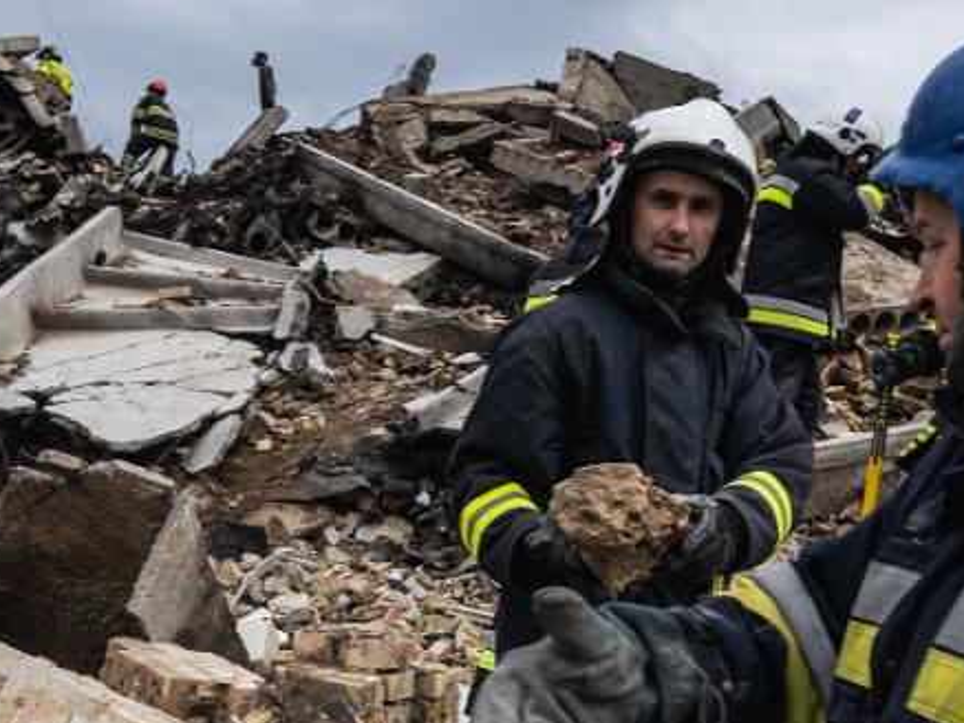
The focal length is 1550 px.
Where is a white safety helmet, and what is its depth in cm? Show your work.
Pixel: (684, 150)
Edge pixels: (605, 164), (753, 150)
Apparent size = √((753 - 605)² + (164 - 150)²) = 149 px
True size ≈ 20.8 cm
Distance from the camera = focal length · true size / apparent size = 1550 · 20.8 / 149 = 216.4 cm
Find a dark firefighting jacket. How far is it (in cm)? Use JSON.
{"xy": [640, 417], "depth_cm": 211.0}
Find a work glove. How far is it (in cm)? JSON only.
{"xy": [581, 704], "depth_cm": 140.5}
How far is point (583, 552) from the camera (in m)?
1.88
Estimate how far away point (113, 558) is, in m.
2.86
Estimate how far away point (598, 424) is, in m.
2.10
